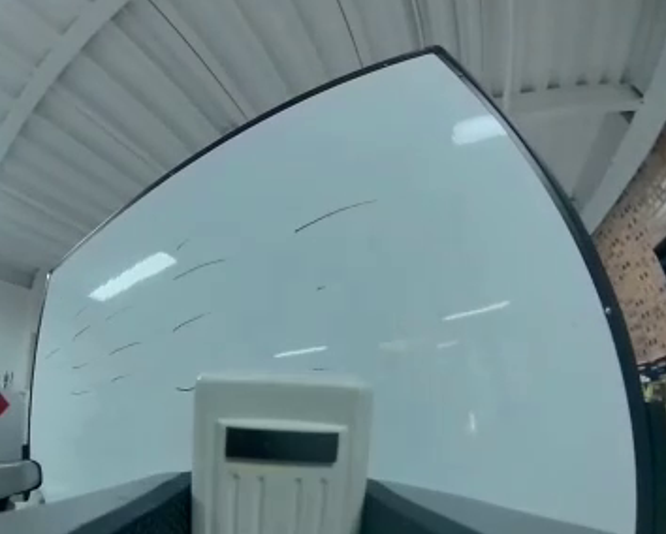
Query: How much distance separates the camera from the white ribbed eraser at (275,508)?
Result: roughly 6.4 cm
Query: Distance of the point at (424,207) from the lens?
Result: roughly 33.0 cm
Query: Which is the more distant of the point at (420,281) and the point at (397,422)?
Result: the point at (420,281)
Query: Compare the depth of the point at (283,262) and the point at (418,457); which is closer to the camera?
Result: the point at (418,457)
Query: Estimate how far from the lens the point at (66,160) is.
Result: roughly 138.0 cm
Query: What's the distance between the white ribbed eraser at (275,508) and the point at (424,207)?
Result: roughly 32.3 cm
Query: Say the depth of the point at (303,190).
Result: roughly 40.0 cm
